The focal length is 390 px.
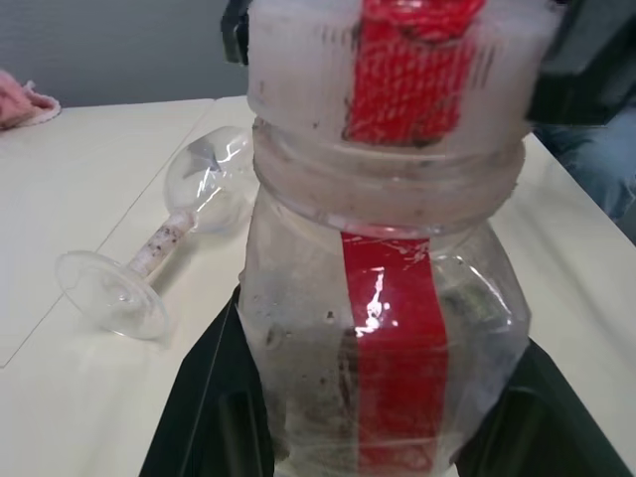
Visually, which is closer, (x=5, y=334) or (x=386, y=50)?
(x=386, y=50)

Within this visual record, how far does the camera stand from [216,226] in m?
0.304

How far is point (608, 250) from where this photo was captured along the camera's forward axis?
26.4cm

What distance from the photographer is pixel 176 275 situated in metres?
0.277

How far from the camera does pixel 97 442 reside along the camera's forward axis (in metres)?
0.187

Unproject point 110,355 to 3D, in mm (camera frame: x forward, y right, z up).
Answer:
(228, -122, -67)

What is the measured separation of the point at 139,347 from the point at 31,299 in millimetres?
106

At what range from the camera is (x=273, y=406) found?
63 millimetres

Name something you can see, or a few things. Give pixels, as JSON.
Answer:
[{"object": "bottle", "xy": [383, 329]}, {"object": "wine glass", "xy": [164, 253]}]

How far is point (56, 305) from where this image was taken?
26.5 centimetres

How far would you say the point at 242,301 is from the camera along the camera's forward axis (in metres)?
0.067

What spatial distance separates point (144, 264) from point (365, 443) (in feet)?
0.710

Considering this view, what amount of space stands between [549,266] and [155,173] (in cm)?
37.0

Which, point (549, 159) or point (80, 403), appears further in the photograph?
point (549, 159)

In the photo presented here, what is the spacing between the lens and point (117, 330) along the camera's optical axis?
24.1cm

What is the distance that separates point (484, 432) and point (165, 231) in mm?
234

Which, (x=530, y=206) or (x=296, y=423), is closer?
(x=296, y=423)

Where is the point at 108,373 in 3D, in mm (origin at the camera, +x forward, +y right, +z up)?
(219, -118, -74)
